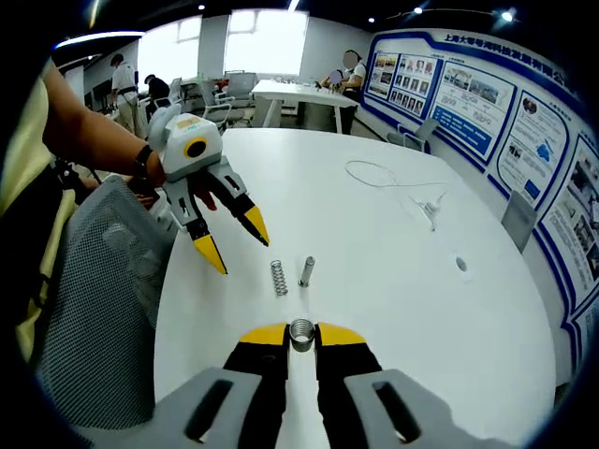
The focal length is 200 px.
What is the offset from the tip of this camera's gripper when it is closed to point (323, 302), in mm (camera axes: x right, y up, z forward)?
(24, -39, 141)

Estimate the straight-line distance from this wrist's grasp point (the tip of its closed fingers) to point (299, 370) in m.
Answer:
0.128

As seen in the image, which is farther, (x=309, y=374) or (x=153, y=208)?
(x=153, y=208)

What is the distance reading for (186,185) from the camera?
0.202 metres

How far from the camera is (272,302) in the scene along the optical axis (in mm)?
255

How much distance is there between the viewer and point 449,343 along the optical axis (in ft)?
0.739

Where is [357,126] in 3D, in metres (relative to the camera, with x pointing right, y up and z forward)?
(1.180, 2.268, 3.727)

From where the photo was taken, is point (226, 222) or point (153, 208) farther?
point (153, 208)

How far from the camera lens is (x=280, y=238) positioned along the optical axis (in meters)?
0.335

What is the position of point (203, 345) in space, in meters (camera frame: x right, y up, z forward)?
(-0.126, -0.144, 0.196)

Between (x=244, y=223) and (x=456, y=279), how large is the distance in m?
0.425

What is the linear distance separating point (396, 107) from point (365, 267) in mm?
3529

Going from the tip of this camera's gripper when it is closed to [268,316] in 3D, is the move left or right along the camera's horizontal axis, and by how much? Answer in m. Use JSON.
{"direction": "left", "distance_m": 0.050}

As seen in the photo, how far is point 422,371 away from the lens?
196mm

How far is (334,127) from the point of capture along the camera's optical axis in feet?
8.426

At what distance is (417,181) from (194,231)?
688 mm

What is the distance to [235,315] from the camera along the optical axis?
23.3 cm

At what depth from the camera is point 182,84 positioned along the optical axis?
2579mm

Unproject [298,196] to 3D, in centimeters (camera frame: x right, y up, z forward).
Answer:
(-1.1, 7.5, 42.2)

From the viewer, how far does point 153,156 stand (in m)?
0.196

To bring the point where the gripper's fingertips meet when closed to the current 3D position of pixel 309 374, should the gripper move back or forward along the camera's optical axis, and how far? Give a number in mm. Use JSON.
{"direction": "forward", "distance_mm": 69}

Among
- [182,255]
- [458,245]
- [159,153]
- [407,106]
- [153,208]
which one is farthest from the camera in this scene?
[407,106]

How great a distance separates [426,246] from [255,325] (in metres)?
0.375

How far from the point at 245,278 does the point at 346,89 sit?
2.759m

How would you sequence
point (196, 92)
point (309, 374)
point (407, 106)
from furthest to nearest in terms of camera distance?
point (196, 92) > point (407, 106) > point (309, 374)

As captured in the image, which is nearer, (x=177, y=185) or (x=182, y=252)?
(x=177, y=185)

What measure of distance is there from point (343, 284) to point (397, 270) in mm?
113
